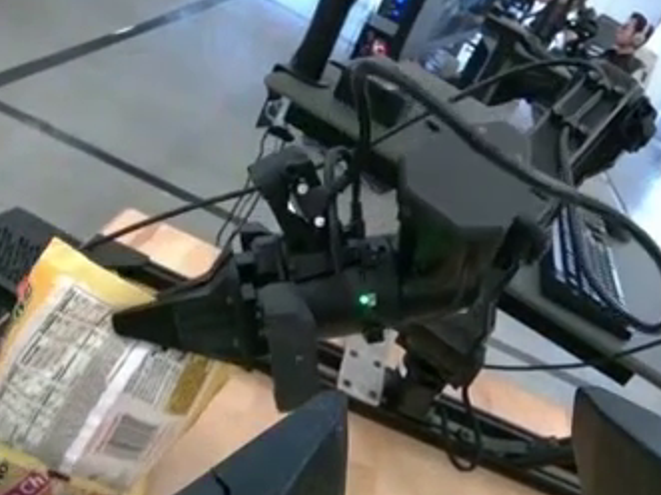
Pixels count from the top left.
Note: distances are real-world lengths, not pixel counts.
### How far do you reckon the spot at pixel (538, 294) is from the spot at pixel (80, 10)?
approximately 339.7 cm

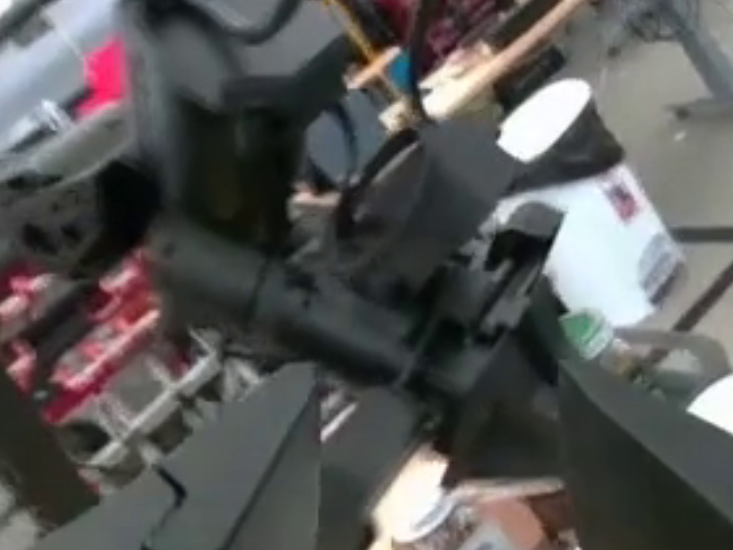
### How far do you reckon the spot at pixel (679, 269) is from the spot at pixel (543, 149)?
approximately 62.6 cm

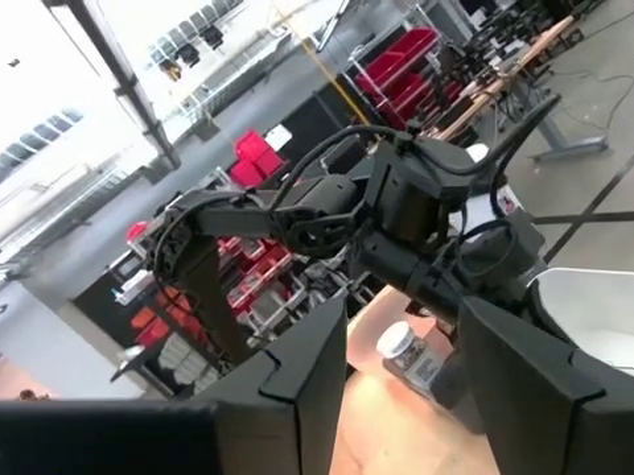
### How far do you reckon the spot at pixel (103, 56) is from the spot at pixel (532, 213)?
approximately 273.4 cm

